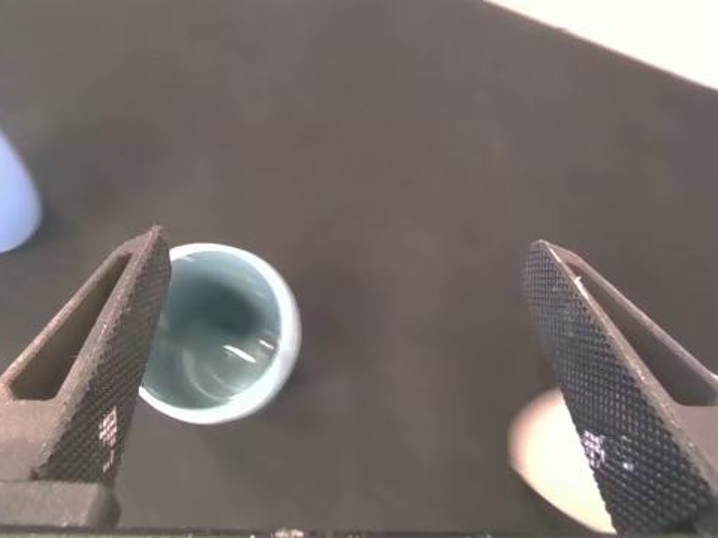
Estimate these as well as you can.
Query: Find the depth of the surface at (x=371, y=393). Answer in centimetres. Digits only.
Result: 29.0
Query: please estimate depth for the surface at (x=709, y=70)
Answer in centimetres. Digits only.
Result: 40.8
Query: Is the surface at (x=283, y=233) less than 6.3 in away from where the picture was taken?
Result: No
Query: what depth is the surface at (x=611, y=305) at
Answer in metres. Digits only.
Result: 0.101
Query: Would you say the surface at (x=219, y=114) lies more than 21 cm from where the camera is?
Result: Yes
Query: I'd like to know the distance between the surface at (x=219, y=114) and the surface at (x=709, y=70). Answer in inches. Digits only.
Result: 15.0
